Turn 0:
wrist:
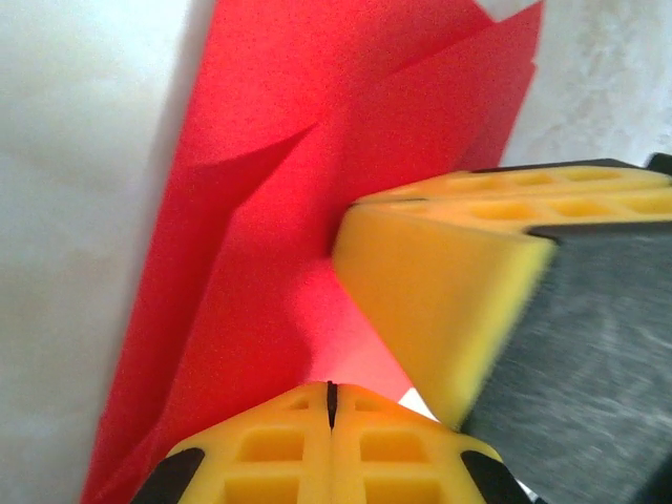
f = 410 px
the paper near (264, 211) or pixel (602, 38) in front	paper near (264, 211)
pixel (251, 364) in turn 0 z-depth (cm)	8.6
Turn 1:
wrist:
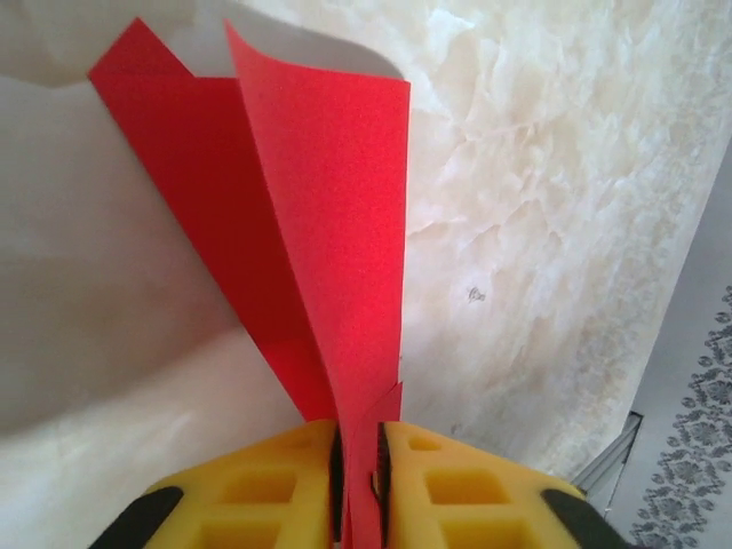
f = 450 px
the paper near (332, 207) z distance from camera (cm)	11.1
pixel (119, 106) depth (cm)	8.1
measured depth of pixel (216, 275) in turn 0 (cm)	7.4
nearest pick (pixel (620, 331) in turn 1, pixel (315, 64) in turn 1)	pixel (315, 64) in turn 1
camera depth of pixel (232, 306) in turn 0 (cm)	7.8
